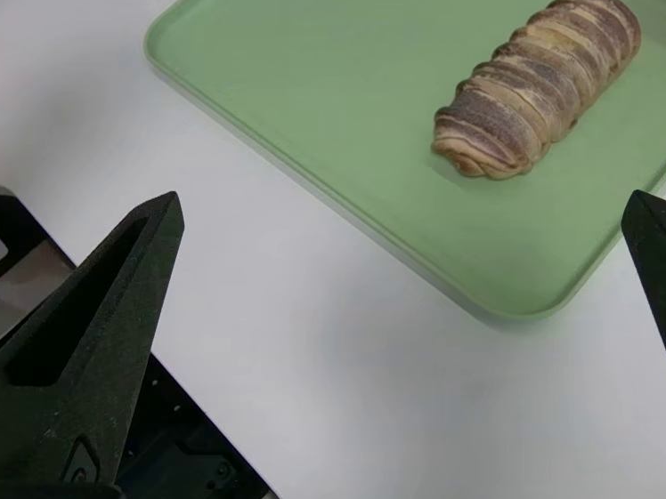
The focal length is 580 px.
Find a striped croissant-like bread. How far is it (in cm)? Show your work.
Location: (530, 90)
Opposite edges: (455, 166), (620, 2)
Size in the image = √((620 - 455)² + (166 - 2)²) = 233 px
Physical size ≈ 14.7 cm
Depth = focal length · physical size / size in the image = 580 · 14.7 / 233 = 36.6 cm
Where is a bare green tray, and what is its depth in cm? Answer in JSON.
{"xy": [324, 41], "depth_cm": 43.7}
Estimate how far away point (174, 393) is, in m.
0.423
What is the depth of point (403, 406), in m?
0.312
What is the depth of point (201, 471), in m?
0.406
